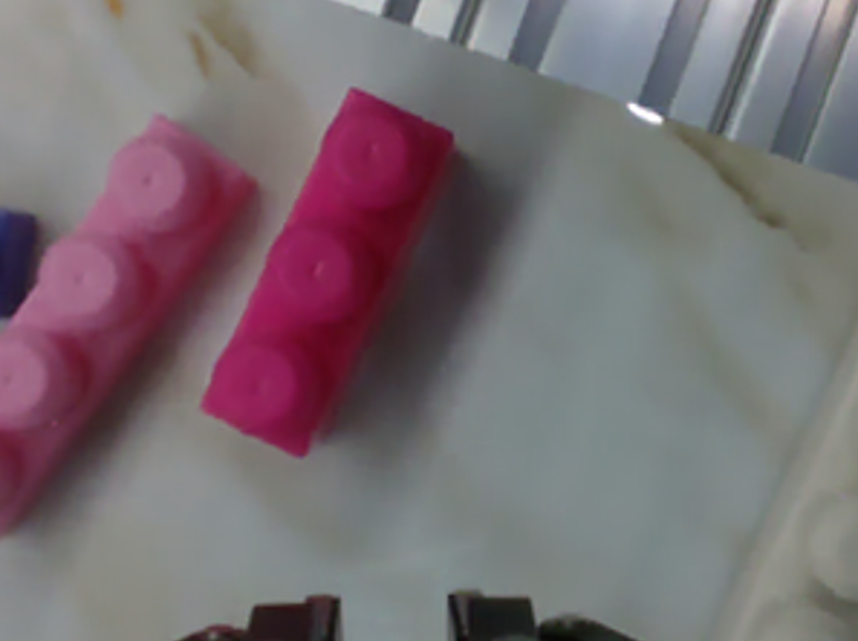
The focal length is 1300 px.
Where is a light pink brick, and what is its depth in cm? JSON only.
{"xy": [82, 330], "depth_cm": 35.4}
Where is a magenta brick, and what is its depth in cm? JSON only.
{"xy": [325, 272], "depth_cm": 32.2}
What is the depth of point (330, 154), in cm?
32.4
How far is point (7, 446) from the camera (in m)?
0.354
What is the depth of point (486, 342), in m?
0.375
